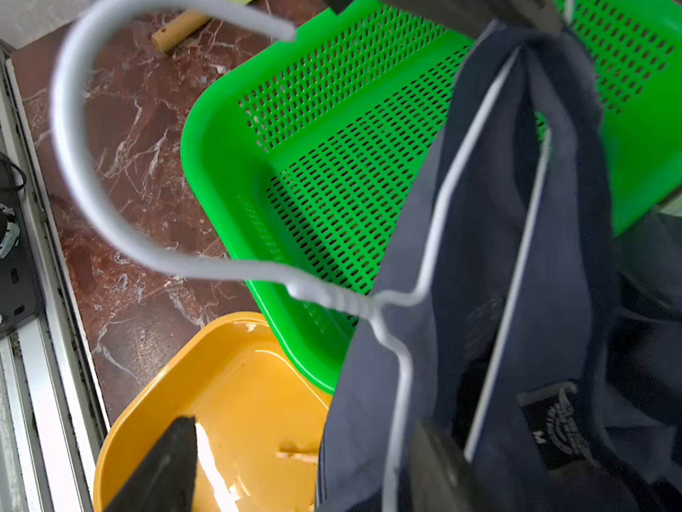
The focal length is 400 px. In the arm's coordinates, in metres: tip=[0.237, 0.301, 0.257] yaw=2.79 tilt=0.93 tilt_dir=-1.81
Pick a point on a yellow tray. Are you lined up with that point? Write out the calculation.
Yellow tray: at (232, 382)
Spot straight below the gripper: (347, 424)
Error right in the picture ≈ -0.093 m
Error up in the picture ≈ 0.028 m
Picture right, in the arm's axes = (cos(yaw), sin(yaw)) = (cos(2.79), sin(2.79)) = (-0.939, 0.344)
Picture up, in the arm's axes = (-sin(yaw), cos(yaw)) = (-0.344, -0.939)
Move = error right × picture right + error up × picture up = -0.093 × (-0.939, 0.344) + 0.028 × (-0.344, -0.939) = (0.078, -0.058) m
Target = tip + move = (0.237, 0.301) + (0.078, -0.058) = (0.315, 0.243) m
Distance to move = √(0.078² + (-0.058)²) = 0.097 m
Lined up (within 0.02 m)? 0.097 ≥ 0.02, so no
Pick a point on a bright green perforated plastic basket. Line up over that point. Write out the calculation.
Bright green perforated plastic basket: at (308, 134)
Spot straight below the gripper: (347, 424)
Error right in the picture ≈ -0.030 m
Error up in the picture ≈ 0.244 m
Picture right, in the arm's axes = (cos(yaw), sin(yaw)) = (cos(2.79), sin(2.79)) = (-0.939, 0.344)
Picture up, in the arm's axes = (-sin(yaw), cos(yaw)) = (-0.344, -0.939)
Move = error right × picture right + error up × picture up = -0.030 × (-0.939, 0.344) + 0.244 × (-0.344, -0.939) = (-0.056, -0.239) m
Target = tip + move = (0.237, 0.301) + (-0.056, -0.239) = (0.181, 0.062) m
Distance to move = √((-0.056)² + (-0.239)²) = 0.245 m
Lined up before the move (within 0.02 m)? 0.245 ≥ 0.02, so no
